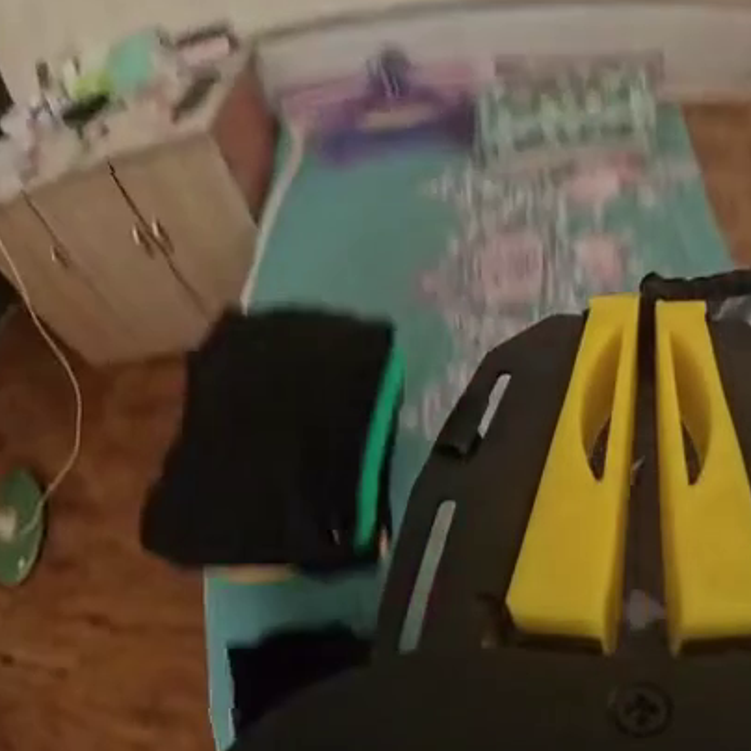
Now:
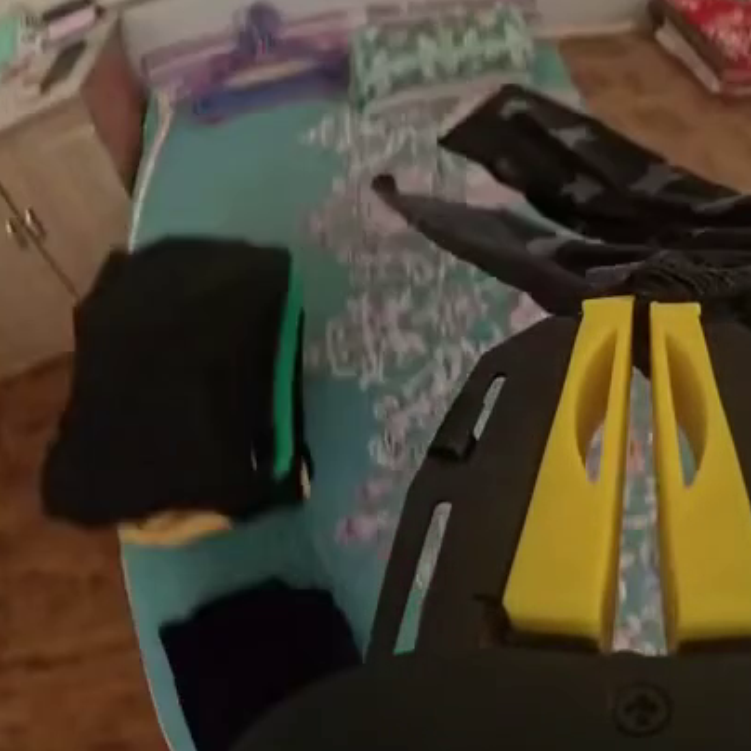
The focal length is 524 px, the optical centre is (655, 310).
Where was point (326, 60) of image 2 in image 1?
[453, 111]
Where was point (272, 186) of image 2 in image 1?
[389, 236]
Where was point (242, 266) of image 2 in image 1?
[347, 336]
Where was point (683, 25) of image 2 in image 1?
out of view
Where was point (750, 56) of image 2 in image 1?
out of view
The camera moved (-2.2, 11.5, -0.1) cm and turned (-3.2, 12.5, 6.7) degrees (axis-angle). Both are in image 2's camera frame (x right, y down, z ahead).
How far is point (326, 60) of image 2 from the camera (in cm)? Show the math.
Match in image 1: (453, 111)
Lens distortion: too large to triangulate
Depth ~ 105.7 cm
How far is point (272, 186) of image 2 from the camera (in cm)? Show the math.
Match in image 1: (389, 236)
Lens distortion: too large to triangulate
Depth ~ 86.3 cm
